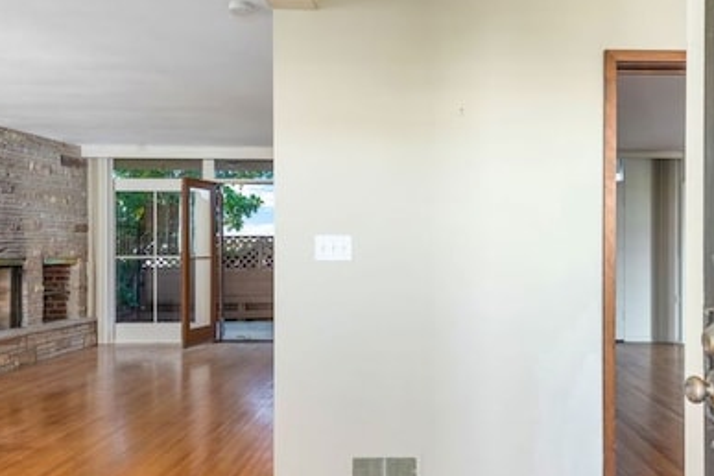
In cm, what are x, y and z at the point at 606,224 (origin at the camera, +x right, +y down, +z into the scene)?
(113, -6, 258)

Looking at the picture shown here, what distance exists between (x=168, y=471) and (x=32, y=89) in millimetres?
3160

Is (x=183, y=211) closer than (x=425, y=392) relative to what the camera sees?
No

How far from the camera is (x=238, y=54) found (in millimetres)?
3809

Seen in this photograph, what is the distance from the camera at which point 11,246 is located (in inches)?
251

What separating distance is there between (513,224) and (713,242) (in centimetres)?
172

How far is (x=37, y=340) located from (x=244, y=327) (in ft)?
8.75

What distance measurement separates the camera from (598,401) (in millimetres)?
2597

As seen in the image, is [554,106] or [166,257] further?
[166,257]

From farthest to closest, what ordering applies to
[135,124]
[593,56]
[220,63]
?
[135,124] → [220,63] → [593,56]

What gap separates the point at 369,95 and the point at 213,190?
5355 mm

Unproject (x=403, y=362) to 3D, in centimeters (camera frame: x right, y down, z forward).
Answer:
(21, 56, 263)

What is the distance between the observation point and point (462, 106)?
261cm

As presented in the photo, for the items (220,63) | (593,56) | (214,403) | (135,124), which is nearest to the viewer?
(593,56)

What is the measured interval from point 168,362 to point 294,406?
4.15m

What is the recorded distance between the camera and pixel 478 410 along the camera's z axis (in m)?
2.61

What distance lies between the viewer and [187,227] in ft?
23.2

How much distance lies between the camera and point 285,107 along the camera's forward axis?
263 centimetres

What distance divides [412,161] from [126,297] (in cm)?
599

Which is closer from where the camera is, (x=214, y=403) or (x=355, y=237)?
(x=355, y=237)

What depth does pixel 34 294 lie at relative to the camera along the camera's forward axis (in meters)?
6.67

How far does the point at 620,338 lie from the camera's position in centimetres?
685

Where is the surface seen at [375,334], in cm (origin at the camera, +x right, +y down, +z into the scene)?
(9, 43, 263)
